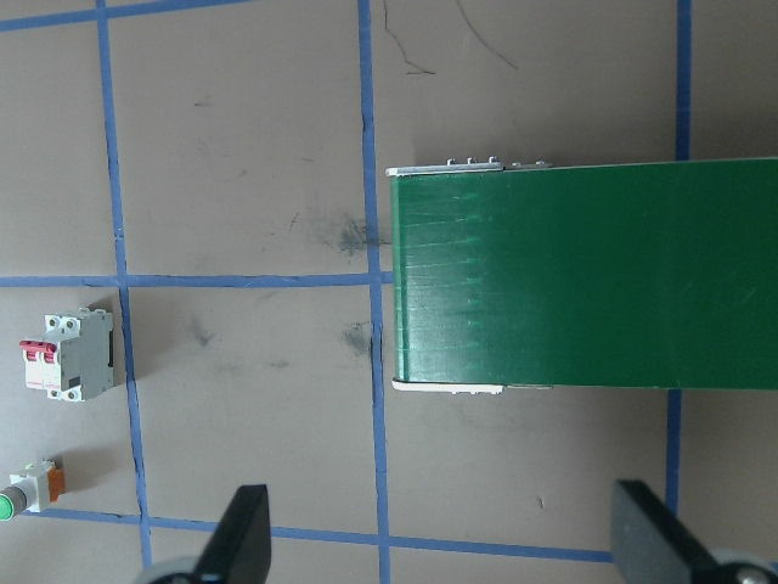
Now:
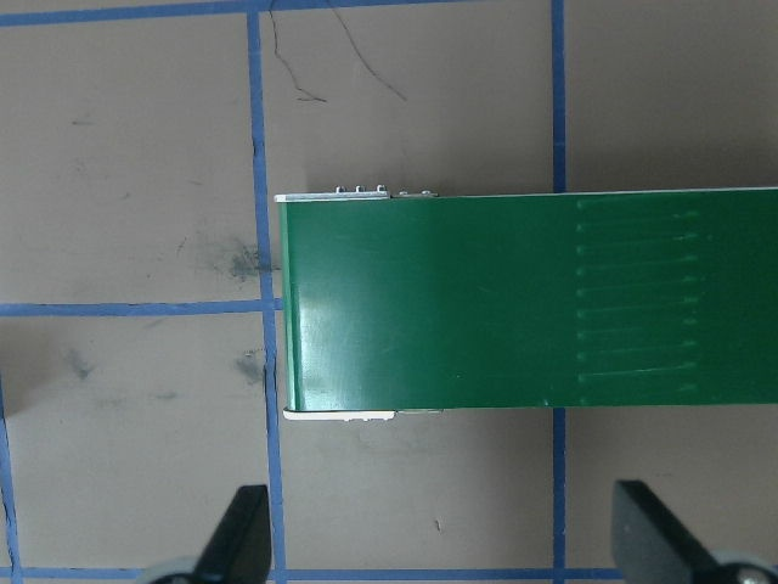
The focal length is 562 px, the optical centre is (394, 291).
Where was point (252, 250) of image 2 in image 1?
[360, 224]
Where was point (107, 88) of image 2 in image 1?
[226, 69]
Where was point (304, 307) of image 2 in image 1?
[412, 280]
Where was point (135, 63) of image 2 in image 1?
[252, 45]
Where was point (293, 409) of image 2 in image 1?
[402, 379]
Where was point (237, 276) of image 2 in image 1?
[346, 250]
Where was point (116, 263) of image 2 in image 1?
[233, 237]
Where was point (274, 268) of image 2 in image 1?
[381, 242]
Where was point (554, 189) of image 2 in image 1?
[677, 156]
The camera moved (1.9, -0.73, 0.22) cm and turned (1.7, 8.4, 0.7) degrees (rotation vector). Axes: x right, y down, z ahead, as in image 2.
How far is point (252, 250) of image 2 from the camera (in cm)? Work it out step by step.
Same point in image 1: (360, 224)
Lens distortion: small
Without the rotation = (360, 224) rotated by (-1.7, -8.4, -0.7) degrees = (275, 241)
Disparity in x = 275 - 252 = 23 px
Pixels from centre = 275 - 394 = -119 px
Depth = (focal length * move right - pixels from centre * move ahead) / disparity = (562 * 1.9 - (-119) * 0.22) / 23 = (1067.8 - (-26.18)) / 23 = 1093.98 / 23 = 47.6 cm
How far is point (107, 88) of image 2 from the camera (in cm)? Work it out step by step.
Same point in image 1: (226, 69)
Lens distortion: small
Without the rotation = (226, 69) rotated by (-1.7, -8.4, -0.7) degrees = (131, 79)
Disparity in x = 131 - 107 = 24 px
Pixels from centre = 131 - 394 = -263 px
Depth = (focal length * move right - pixels from centre * move ahead) / disparity = (562 * 1.9 - (-263) * 0.22) / 24 = (1067.8 - (-57.86)) / 24 = 1125.66 / 24 = 46.9 cm
